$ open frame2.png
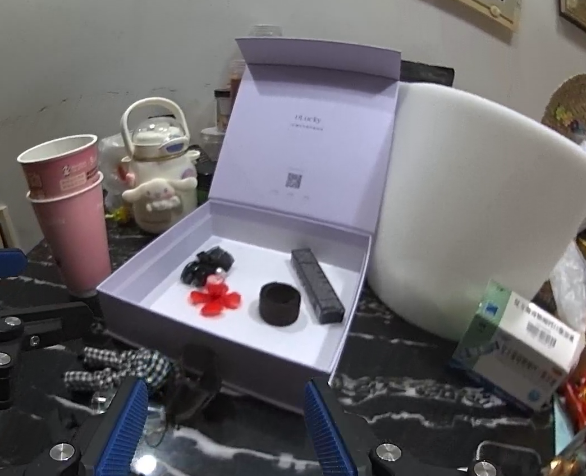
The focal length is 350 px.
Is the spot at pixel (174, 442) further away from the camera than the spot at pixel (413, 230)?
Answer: No
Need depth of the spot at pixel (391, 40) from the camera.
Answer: 55.9 cm
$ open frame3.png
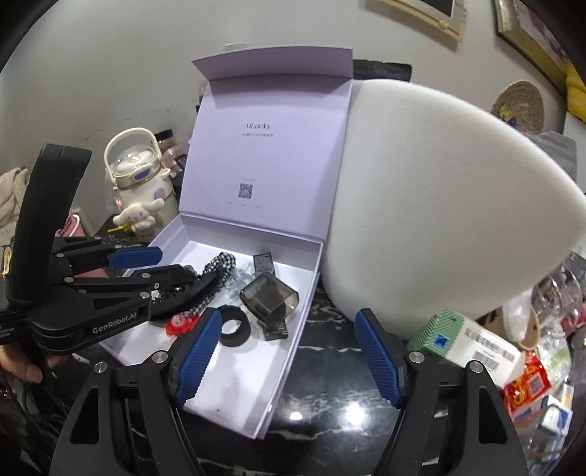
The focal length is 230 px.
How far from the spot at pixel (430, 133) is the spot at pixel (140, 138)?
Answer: 63.5 cm
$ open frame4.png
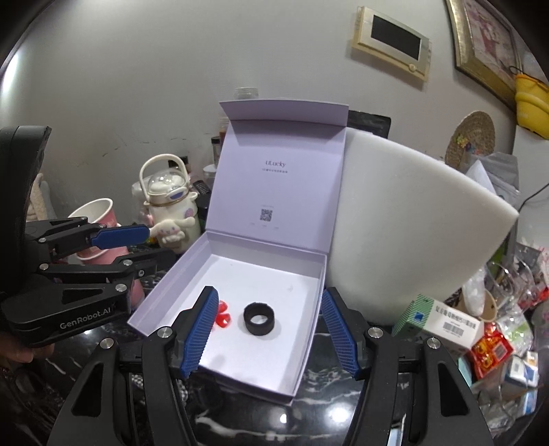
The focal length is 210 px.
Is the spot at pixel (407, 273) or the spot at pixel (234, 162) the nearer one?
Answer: The spot at pixel (407, 273)
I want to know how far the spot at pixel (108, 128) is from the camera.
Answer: 49.0 cm
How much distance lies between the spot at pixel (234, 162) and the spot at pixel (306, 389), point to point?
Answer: 37.5 cm
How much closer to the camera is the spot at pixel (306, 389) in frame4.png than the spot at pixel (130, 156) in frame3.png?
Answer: 5.3 cm
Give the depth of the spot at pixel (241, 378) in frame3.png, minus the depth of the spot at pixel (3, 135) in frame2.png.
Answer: -46.1 cm
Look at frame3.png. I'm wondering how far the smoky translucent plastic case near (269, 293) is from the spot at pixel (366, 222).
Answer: 11.6 cm
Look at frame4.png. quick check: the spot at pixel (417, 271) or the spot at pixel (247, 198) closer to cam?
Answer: The spot at pixel (417, 271)
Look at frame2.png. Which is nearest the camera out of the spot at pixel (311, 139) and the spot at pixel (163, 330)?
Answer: The spot at pixel (163, 330)
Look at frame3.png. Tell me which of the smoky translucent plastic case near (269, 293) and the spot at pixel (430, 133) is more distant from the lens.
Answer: The smoky translucent plastic case near (269, 293)
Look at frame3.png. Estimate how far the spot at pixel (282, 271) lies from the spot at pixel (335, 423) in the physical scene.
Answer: 20.4 cm
